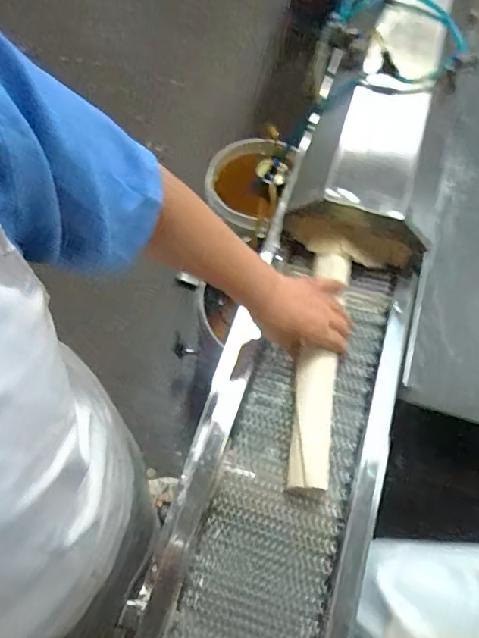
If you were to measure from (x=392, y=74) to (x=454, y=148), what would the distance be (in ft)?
0.895

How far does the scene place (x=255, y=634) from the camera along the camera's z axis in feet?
1.758

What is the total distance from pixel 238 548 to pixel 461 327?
1.423 ft

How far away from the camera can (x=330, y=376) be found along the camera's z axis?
0.666m

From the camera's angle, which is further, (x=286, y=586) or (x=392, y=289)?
(x=392, y=289)

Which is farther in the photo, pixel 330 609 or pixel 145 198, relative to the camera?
pixel 330 609

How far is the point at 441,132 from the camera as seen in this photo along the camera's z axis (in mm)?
993

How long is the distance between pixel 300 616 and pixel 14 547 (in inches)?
14.29

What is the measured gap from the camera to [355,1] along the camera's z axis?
34.96 inches

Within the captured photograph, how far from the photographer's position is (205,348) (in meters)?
1.333

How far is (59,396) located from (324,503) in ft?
1.236

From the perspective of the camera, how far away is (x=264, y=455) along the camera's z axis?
0.620 meters

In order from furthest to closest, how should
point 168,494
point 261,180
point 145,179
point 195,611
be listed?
1. point 168,494
2. point 261,180
3. point 195,611
4. point 145,179

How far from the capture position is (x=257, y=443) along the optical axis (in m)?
0.627

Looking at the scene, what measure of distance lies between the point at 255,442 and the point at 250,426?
2.2 cm

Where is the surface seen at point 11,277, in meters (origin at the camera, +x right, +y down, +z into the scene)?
(-0.126, -0.023, 0.284)

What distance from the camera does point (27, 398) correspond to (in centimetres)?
28.8

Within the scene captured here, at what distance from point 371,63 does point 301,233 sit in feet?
1.044

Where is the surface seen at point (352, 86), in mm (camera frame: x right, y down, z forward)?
(191, -393, 865)

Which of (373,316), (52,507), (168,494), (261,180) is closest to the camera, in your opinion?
(52,507)

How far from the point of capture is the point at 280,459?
61.7 centimetres

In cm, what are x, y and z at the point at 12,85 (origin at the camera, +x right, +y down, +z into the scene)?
(-11.3, -11.7, 25.6)

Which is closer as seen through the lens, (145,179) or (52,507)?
(52,507)
